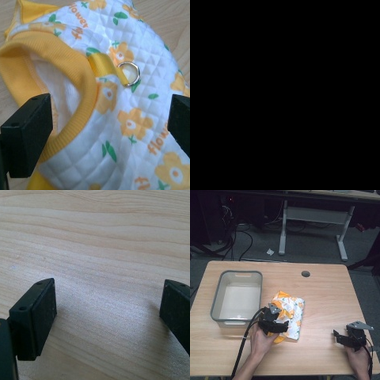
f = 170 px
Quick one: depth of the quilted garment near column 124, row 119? 142 mm.
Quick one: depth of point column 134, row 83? 158 mm.
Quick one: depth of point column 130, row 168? 118 mm.
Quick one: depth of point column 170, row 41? 211 mm.
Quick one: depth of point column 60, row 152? 92 mm.
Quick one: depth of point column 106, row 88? 116 mm.
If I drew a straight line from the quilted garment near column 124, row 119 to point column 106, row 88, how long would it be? 40 mm.
